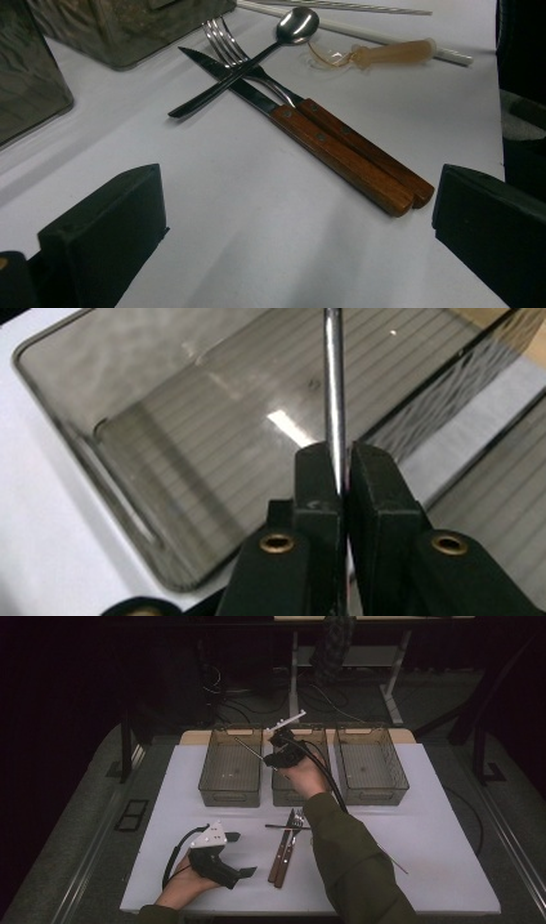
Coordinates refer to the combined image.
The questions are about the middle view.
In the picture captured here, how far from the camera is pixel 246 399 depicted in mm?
272

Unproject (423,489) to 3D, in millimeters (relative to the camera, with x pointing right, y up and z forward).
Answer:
(85, -16, 231)

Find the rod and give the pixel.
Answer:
(332, 359)

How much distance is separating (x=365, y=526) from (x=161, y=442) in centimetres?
20.8

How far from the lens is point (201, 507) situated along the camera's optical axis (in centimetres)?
24.4

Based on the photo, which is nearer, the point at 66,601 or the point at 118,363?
the point at 66,601

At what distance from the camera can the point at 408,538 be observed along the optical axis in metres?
0.07

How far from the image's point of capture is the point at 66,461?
0.27 meters

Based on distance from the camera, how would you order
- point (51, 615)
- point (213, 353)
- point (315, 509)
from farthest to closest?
point (213, 353)
point (51, 615)
point (315, 509)

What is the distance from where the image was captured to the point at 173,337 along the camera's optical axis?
0.873ft

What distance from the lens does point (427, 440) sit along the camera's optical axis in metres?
0.24

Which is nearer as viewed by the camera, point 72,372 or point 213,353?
point 72,372

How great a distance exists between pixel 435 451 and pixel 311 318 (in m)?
0.13

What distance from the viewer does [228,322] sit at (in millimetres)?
287

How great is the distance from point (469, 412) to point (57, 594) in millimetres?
257

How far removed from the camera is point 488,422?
0.799ft

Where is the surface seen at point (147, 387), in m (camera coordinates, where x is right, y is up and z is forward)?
(-0.083, 0.049, 0.281)

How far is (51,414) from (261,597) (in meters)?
0.17
